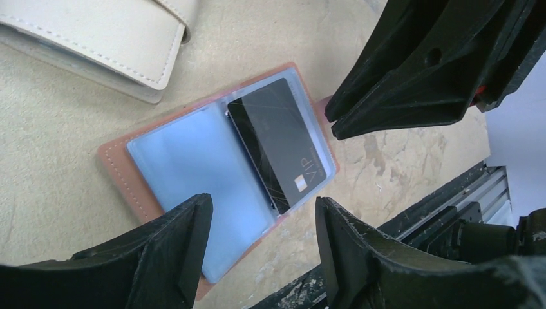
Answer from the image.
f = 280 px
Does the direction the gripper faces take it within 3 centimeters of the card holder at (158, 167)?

Nope.

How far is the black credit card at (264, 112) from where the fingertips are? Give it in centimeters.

Measured from the fingertips, the black credit card at (264, 112) is 7.0 centimeters away.

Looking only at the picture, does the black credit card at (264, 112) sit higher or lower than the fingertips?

In the picture, the black credit card at (264, 112) appears higher than the fingertips.

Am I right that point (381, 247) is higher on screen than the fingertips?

Nope.

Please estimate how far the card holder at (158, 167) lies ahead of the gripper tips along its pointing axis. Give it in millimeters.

To be level with the card holder at (158, 167), the gripper must still advance 15 millimeters.

